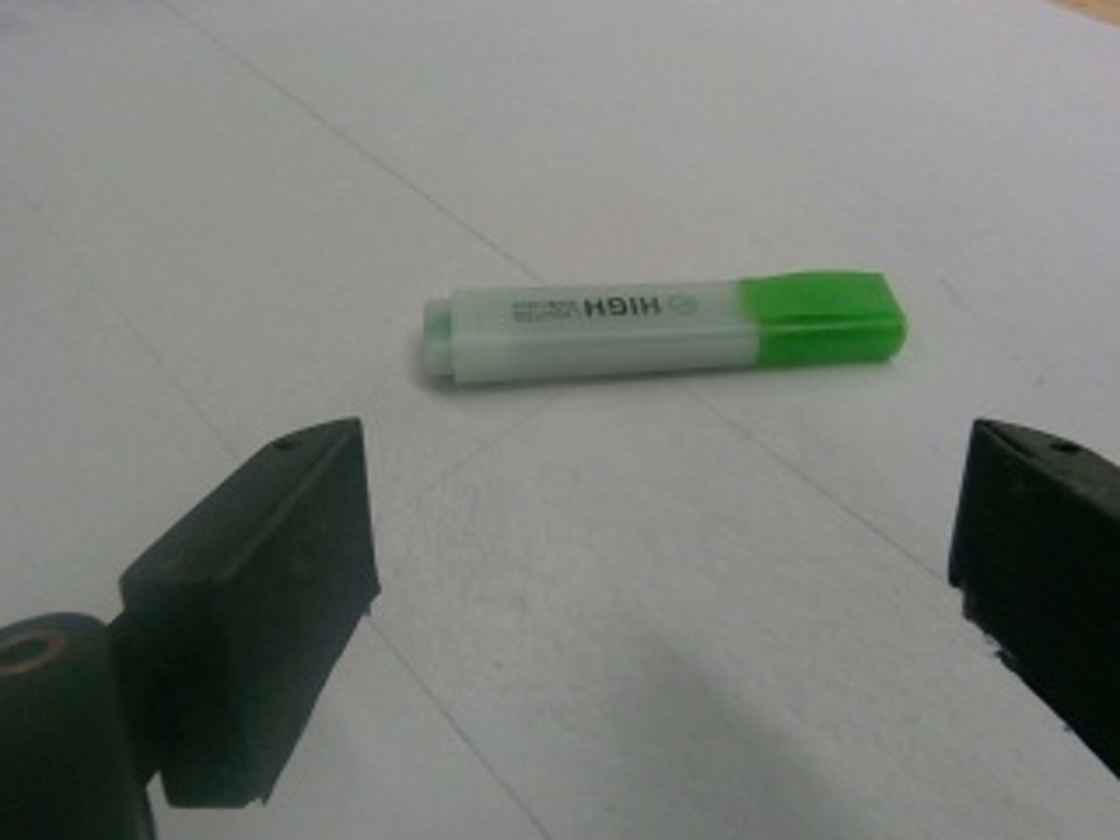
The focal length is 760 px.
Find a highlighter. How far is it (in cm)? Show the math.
Pixel: (666, 327)
Edge pixels: (420, 341), (902, 313)
Size in the image = sqrt((902 - 420)^2 + (341 - 313)^2) = 483 px
Real size: about 12.1 cm
Distance = focal length * real size / size in the image = 760 * 12.1 / 483 = 19.0 cm
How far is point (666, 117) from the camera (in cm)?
27.4
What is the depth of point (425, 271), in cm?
21.8
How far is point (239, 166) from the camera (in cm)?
24.8
